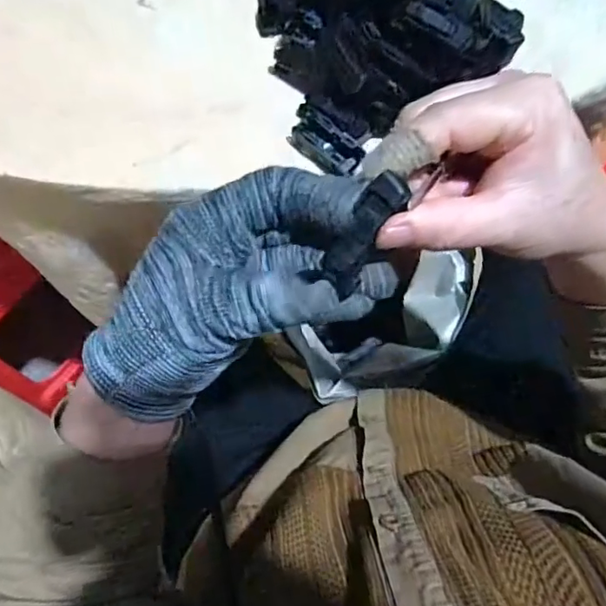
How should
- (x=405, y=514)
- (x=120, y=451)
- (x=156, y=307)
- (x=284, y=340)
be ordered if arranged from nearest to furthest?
1. (x=156, y=307)
2. (x=120, y=451)
3. (x=405, y=514)
4. (x=284, y=340)

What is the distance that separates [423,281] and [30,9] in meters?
0.472

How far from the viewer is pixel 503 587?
23.5cm

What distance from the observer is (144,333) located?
0.209 metres

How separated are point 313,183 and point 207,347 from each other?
2.99 inches

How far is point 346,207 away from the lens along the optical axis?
20.7 centimetres

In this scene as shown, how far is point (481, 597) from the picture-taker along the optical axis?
21.8cm

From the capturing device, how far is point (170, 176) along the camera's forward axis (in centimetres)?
33.9

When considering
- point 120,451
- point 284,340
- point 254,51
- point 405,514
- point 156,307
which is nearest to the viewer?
point 156,307

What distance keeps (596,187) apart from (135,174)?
0.827 feet

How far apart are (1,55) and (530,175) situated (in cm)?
34.5

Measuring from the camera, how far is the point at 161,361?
0.691ft

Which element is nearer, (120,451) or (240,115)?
(120,451)

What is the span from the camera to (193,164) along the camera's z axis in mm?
343

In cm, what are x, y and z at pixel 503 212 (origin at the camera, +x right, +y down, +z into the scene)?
(7.6, -3.4, 20.9)

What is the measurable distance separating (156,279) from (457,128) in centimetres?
12.6

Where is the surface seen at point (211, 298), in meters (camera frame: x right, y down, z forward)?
(-0.036, -0.001, 0.205)

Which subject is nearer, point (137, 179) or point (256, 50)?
point (137, 179)

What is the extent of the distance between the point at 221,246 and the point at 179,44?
22.5 centimetres

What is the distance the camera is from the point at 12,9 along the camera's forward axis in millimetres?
373

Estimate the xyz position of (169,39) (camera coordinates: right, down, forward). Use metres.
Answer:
(-0.092, -0.178, 0.374)

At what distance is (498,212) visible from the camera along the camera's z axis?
209 mm

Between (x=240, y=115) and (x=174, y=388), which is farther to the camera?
(x=240, y=115)
